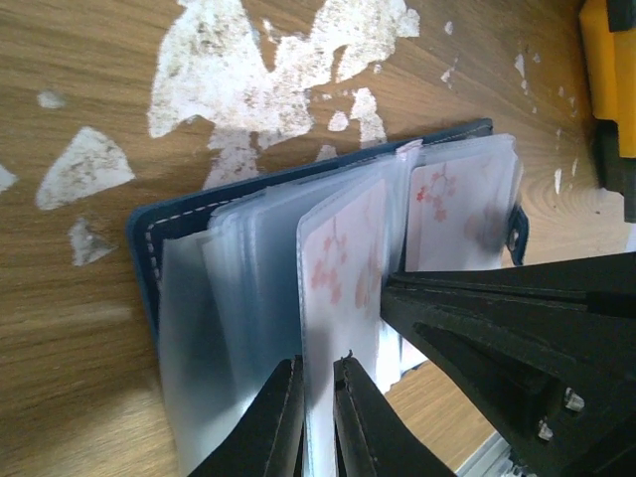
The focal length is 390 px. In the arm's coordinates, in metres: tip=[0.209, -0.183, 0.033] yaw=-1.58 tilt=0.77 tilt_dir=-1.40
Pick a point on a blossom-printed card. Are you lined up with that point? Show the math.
Blossom-printed card: pixel (343, 263)
Spot straight below the gripper: (306, 373)
Offset right in the image ≈ 0.017 m
Offset up in the image ≈ 0.024 m
Image right, in the arm's axes = (cos(yaw), sin(yaw)) = (cos(-1.58), sin(-1.58)) = (-0.009, -1.000)
Image up, in the arm's axes = (-sin(yaw), cos(yaw)) = (1.000, -0.009)
Move = offset right * image right + offset up * image up = 0.017 * (-0.009, -1.000) + 0.024 * (1.000, -0.009) = (0.024, -0.017) m
New position = tip + move = (0.209, -0.183) + (0.024, -0.017) = (0.233, -0.200) m
Length of the move = sqrt(0.024^2 + (-0.017)^2) = 0.029 m
Lined up (within 0.02 m)? 0.029 >= 0.02, so no
